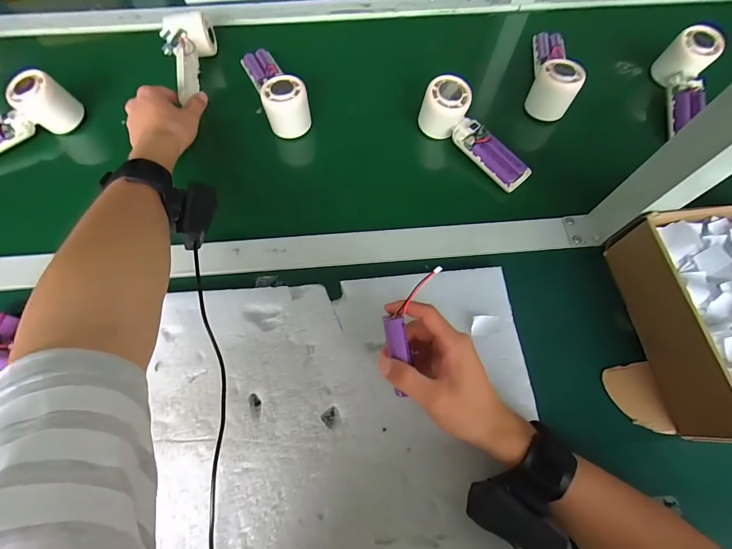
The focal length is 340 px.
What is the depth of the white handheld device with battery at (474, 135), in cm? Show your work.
Edge pixels: (430, 81), (511, 192)
Actual size ≈ 17.5 cm
Size in pixels = √((511 - 430)² + (192 - 81)²) = 137 px
Distance = focal length × actual size / size in pixels = 340 × 17.5 / 137 = 43.4 cm
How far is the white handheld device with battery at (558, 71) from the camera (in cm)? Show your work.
Edge pixels: (559, 32), (547, 122)
Actual size ≈ 12.7 cm
Size in pixels = √((559 - 547)² + (122 - 32)²) = 91 px
Distance = focal length × actual size / size in pixels = 340 × 12.7 / 91 = 47.5 cm
